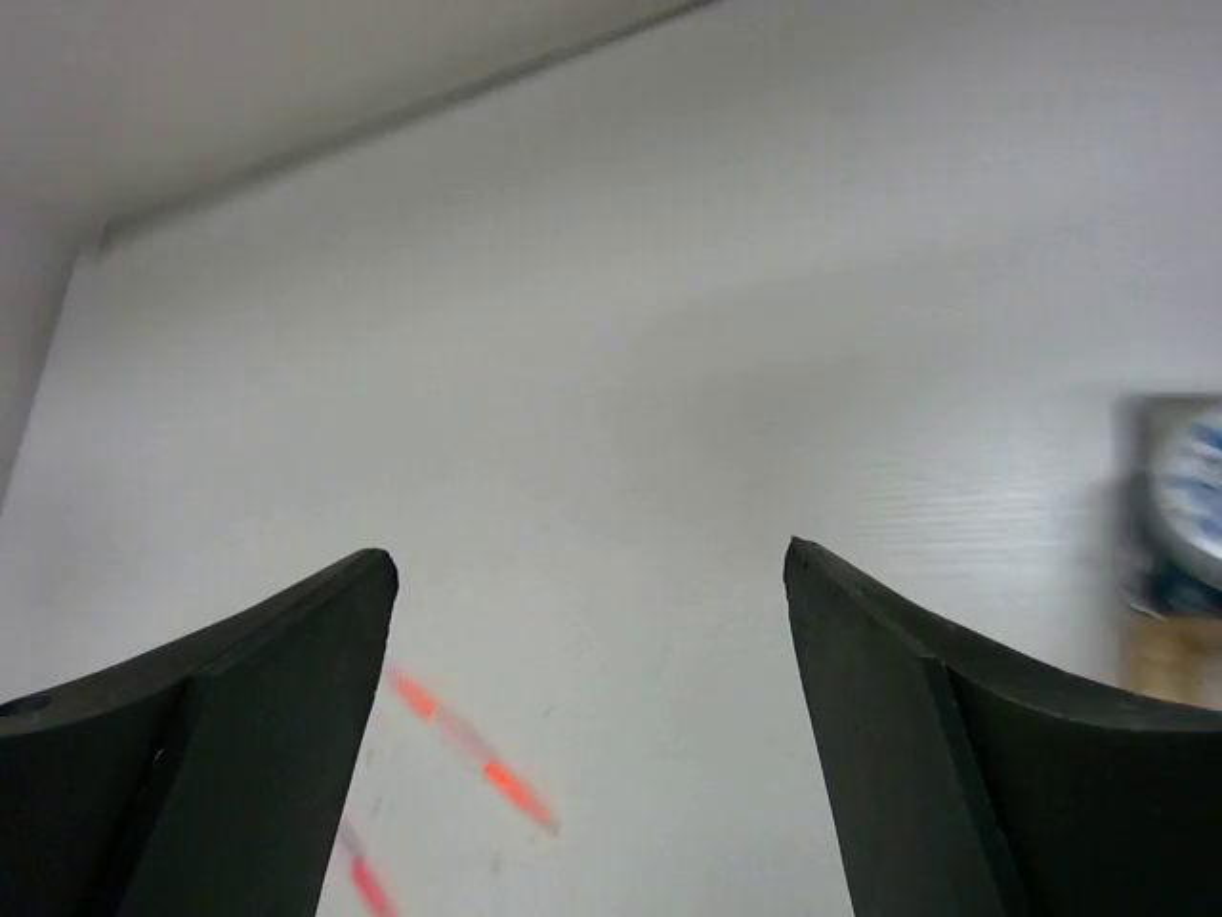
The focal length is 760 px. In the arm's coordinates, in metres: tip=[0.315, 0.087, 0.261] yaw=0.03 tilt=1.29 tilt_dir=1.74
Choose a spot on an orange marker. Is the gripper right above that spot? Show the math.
Orange marker: at (461, 734)
Going straight down, the gripper lands at: (826, 680)
Gap right in the picture ≈ -0.207 m
Gap up in the picture ≈ -0.019 m
Picture right, in the arm's axes = (cos(yaw), sin(yaw)) = (cos(0.03), sin(0.03)) = (1.000, 0.030)
Picture up, in the arm's axes = (-sin(yaw), cos(yaw)) = (-0.030, 1.000)
Move = gap right × picture right + gap up × picture up = -0.207 × (1.000, 0.030) + (-0.019) × (-0.030, 1.000) = (-0.206, -0.025) m
Target = tip + move = (0.315, 0.087) + (-0.206, -0.025) = (0.109, 0.062) m
Length of the move = √((-0.206)² + (-0.025)²) = 0.208 m
Lined up (within 0.02 m)? 0.208 ≥ 0.02, so no
